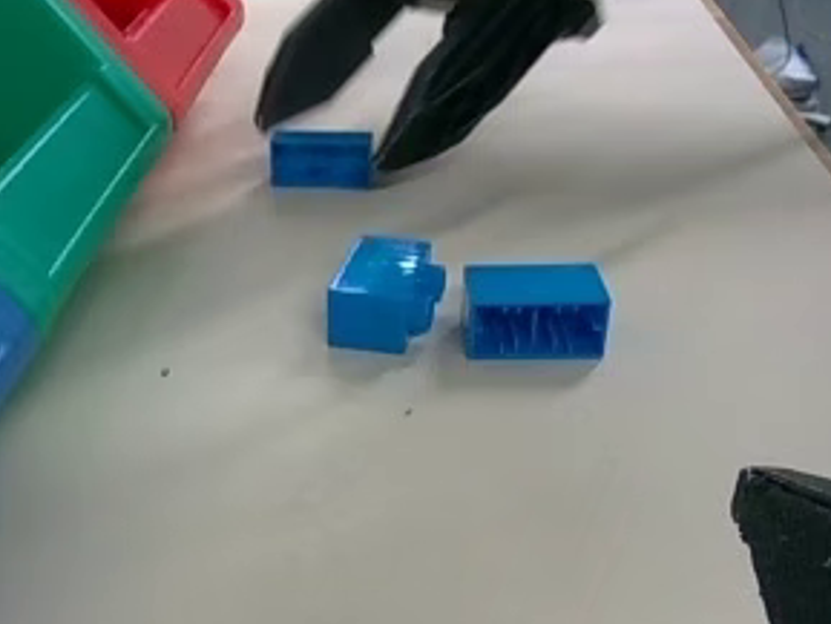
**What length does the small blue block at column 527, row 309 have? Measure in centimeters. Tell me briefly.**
3.4 cm, roughly.

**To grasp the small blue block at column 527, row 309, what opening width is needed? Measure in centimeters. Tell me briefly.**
I'd put it at 2.2 cm.

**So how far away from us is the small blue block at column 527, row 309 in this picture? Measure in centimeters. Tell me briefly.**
About 27.2 cm.

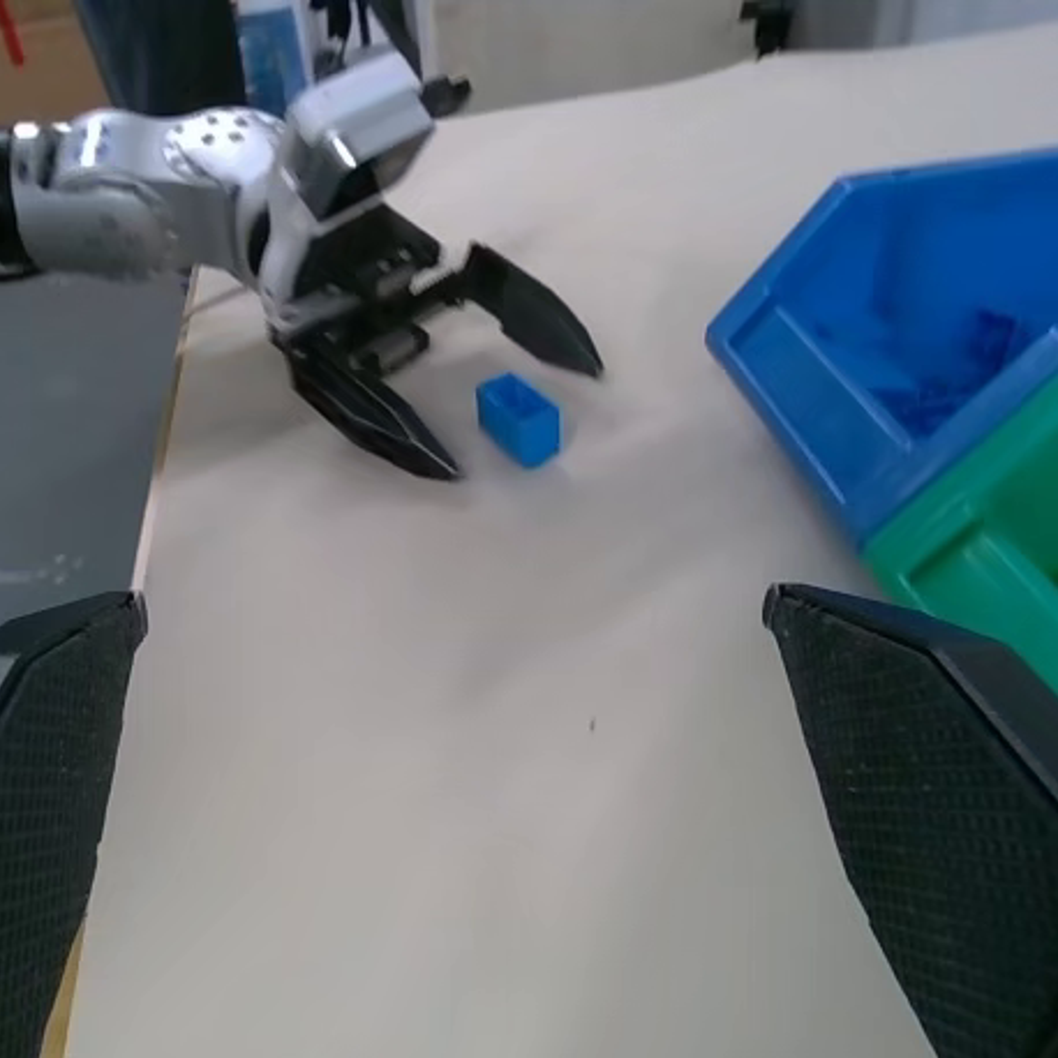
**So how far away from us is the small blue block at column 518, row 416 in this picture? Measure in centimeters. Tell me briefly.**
About 33.1 cm.

